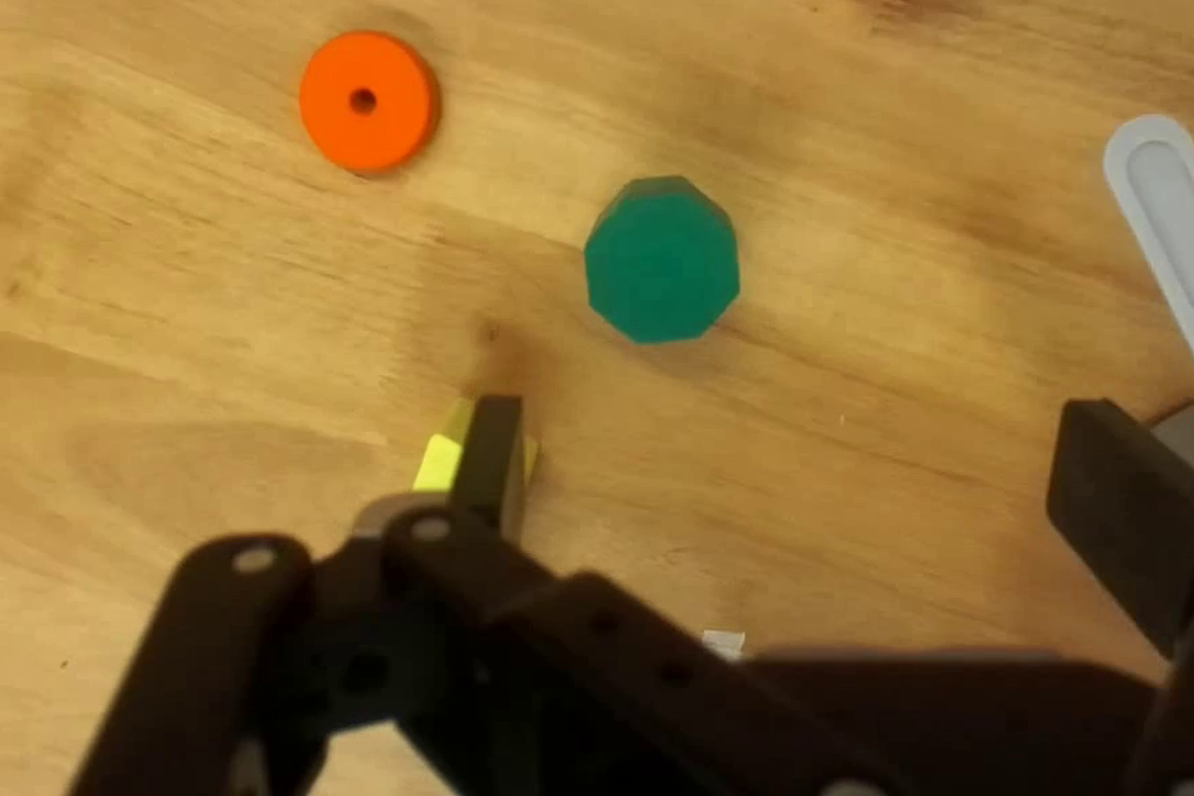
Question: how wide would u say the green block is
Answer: 3.7 cm

